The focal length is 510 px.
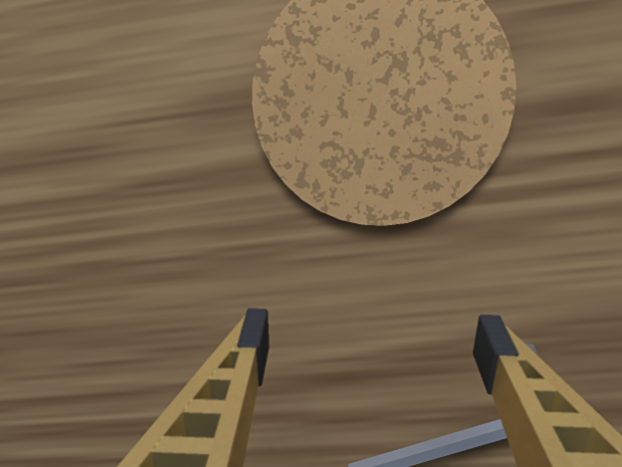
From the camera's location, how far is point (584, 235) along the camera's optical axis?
184 millimetres

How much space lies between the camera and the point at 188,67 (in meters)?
0.193

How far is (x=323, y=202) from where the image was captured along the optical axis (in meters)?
0.189

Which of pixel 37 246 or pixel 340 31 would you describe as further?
pixel 37 246

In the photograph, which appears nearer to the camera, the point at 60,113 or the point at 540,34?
the point at 540,34

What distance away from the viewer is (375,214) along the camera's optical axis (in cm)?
18.7

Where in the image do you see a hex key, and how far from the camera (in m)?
(433,447), 0.191 m

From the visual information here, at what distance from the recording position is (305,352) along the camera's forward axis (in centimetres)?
19.9

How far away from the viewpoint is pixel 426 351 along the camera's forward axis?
19.4 cm

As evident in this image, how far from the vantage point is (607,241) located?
18.3 cm

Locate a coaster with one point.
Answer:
(383, 102)

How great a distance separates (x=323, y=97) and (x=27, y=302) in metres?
0.146

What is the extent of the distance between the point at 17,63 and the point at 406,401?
20.1 cm

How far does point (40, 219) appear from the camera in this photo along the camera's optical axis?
0.675 ft

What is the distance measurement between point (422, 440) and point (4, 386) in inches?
6.84

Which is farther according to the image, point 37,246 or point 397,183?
point 37,246

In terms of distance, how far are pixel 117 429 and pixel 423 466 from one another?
0.408ft

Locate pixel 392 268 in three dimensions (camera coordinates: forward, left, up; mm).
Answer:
(192, -31, -13)

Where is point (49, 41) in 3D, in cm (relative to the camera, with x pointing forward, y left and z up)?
(19.8, 10.2, 7.5)
